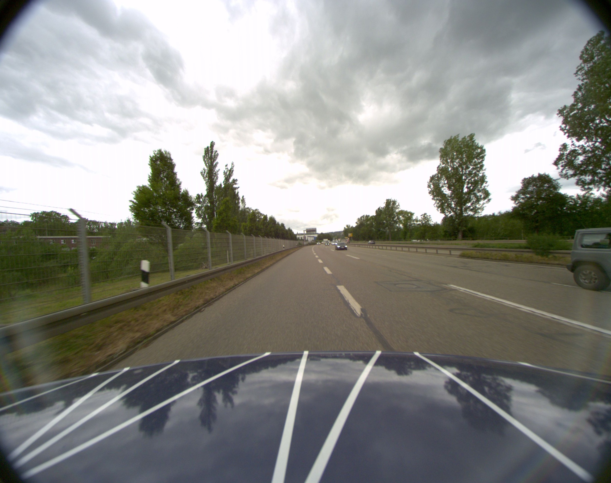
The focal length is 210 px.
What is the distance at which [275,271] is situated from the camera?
12801 millimetres

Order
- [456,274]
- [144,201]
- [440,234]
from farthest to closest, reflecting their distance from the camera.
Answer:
[440,234], [144,201], [456,274]

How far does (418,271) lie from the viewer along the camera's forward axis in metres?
9.97

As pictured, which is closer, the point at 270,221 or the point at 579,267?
the point at 579,267

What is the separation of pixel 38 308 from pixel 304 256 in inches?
779

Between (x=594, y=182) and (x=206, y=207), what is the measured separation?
2581 inches

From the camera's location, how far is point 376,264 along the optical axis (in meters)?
13.2

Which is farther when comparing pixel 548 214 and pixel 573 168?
pixel 548 214

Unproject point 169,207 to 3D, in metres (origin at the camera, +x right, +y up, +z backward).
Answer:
(-6.59, 1.77, -10.34)

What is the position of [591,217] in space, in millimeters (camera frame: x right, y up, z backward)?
(39781, 3678, -29957)

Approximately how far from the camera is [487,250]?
47.5ft

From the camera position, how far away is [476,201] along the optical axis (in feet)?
163

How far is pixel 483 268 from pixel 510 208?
38481 mm

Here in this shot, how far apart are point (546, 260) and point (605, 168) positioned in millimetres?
34435

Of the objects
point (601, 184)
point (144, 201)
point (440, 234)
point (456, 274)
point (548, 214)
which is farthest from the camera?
point (440, 234)

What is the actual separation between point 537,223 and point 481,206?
14236 millimetres

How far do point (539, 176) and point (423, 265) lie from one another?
3631 centimetres

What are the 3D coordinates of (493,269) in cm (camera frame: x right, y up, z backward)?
(879, -119, -1008)

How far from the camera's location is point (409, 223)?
76313 mm

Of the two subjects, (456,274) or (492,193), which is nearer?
(456,274)

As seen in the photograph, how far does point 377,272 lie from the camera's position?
32.7 ft

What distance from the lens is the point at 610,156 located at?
1061 inches

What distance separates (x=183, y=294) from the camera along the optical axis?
241 inches
